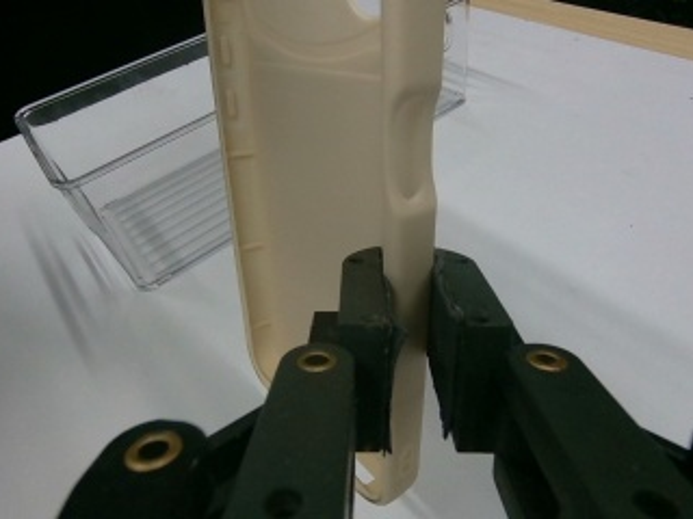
I want to know how far the case at 330,184 is from the camera.
a) 38 mm
b) 61 mm
c) 97 mm
c
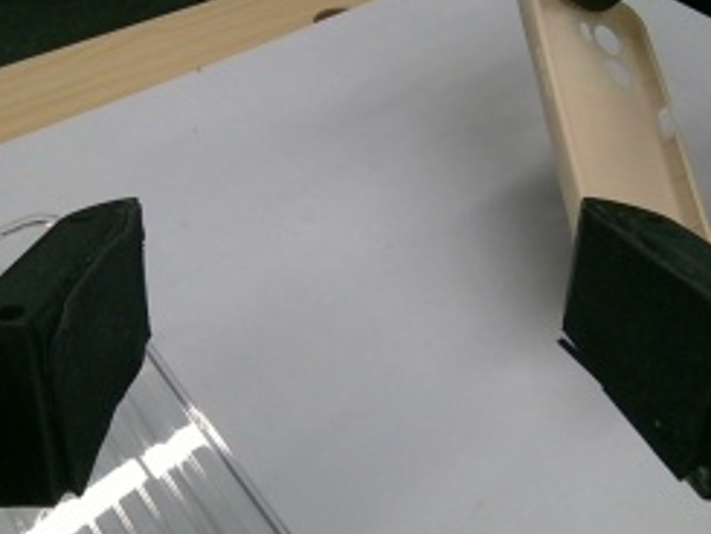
I want to know how far the cream phone case at 616,117 is from the camera.
a) 809 mm
b) 312 mm
c) 194 mm
d) 502 mm
b
